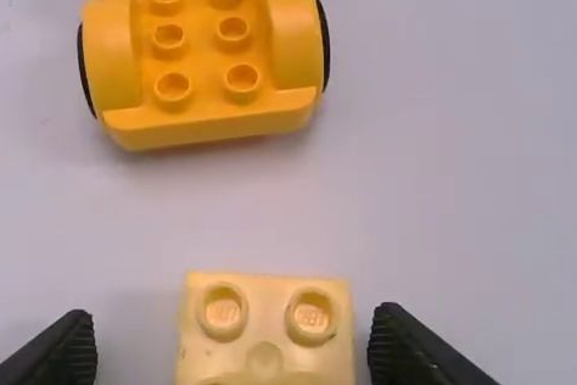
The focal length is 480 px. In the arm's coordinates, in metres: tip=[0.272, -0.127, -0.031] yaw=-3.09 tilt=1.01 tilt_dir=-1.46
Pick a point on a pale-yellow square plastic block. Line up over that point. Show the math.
Pale-yellow square plastic block: at (264, 381)
Where the gripper would land: (234, 333)
Offset right in the picture ~ 0.005 m
Offset up in the picture ~ -0.010 m
Picture right, in the arm's axes = (cos(yaw), sin(yaw)) = (cos(-3.09), sin(-3.09)) = (-0.999, -0.052)
Picture up, in the arm's axes = (-sin(yaw), cos(yaw)) = (0.052, -0.999)
Move = offset right * picture right + offset up * picture up = 0.005 * (-0.999, -0.052) + (-0.010) * (0.052, -0.999) = (-0.006, 0.010) m
Target = tip + move = (0.272, -0.127) + (-0.006, 0.010) = (0.266, -0.117) m
Distance to move = sqrt((-0.006)**2 + 0.010**2) = 0.012 m
Lined up already (within 0.02 m)? 0.012 < 0.02, so yes
